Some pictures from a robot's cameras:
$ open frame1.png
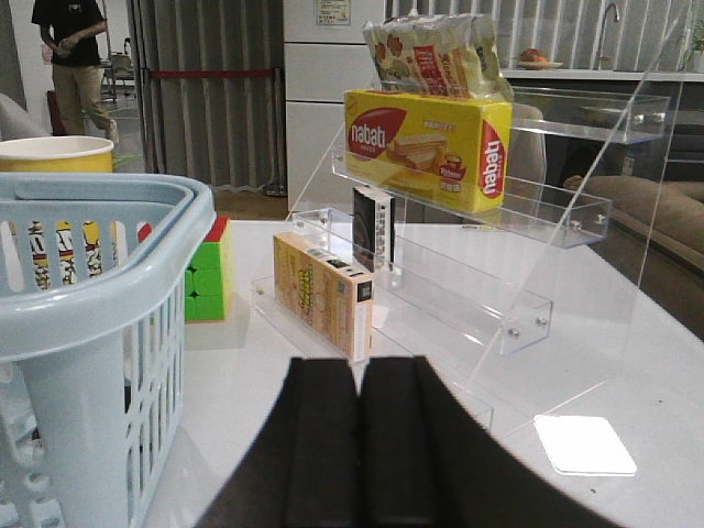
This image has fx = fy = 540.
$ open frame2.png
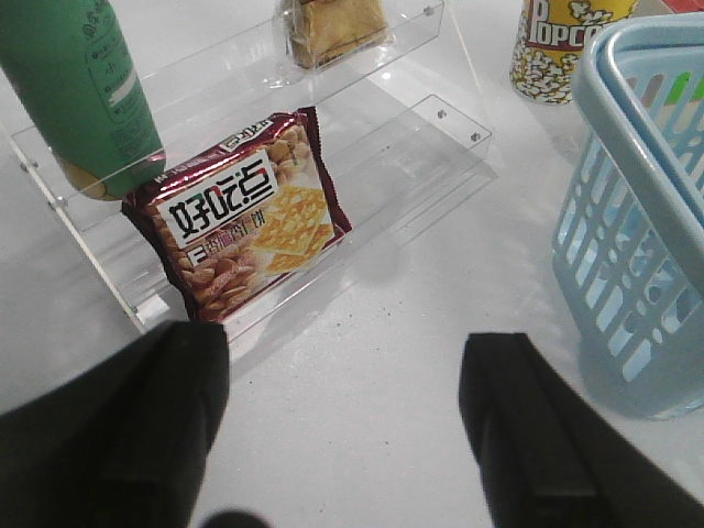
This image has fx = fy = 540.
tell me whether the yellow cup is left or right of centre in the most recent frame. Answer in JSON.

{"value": "right"}

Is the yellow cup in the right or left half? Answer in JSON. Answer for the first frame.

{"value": "left"}

